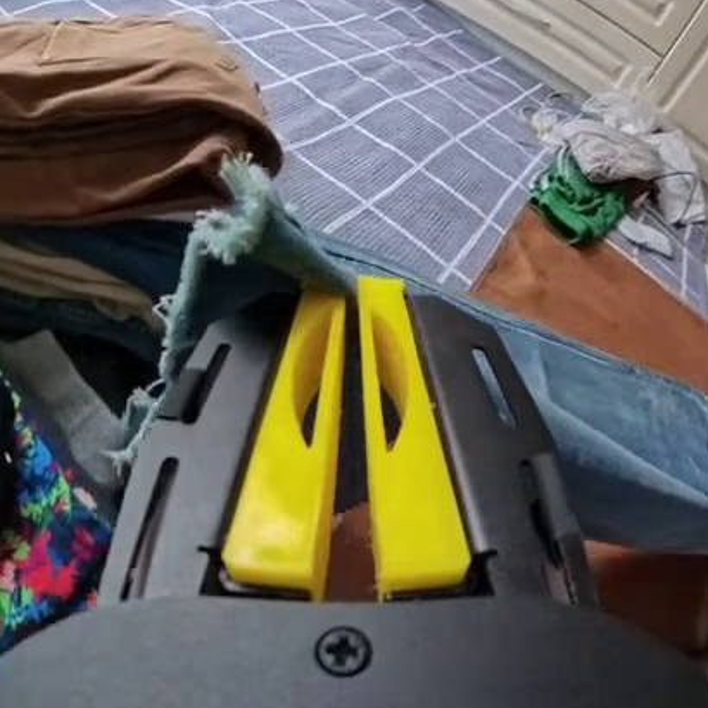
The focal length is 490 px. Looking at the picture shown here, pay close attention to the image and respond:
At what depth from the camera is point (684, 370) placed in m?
1.198

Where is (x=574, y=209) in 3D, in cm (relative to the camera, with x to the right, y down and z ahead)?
(67.0, -41.8, 133.3)

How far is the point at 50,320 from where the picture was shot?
459mm

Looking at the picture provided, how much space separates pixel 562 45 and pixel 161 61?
2165 millimetres

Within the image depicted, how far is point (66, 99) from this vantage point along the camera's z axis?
349 millimetres

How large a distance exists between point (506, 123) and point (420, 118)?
46.5 centimetres

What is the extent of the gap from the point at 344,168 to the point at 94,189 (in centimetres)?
80.3

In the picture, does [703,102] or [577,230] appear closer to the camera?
[577,230]

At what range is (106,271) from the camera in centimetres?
42.4

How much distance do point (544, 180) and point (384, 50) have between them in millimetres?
794

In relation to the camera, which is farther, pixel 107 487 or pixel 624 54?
pixel 624 54

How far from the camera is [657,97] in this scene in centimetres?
176.7

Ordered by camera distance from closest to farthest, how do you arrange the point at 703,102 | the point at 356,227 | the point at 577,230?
the point at 356,227, the point at 577,230, the point at 703,102

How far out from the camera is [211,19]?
4.056ft

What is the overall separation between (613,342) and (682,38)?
159.0 centimetres

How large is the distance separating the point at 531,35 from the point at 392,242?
5.544 feet

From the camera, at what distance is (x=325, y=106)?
1223 mm

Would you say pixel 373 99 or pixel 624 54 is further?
pixel 624 54

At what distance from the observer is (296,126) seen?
44.10 inches

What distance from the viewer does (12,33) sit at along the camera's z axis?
37.7cm

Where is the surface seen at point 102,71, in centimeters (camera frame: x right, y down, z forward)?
(-24.2, -26.0, 37.2)

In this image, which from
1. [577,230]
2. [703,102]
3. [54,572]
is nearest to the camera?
[54,572]

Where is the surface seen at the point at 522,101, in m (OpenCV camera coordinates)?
(0.725, -1.049, 1.797)
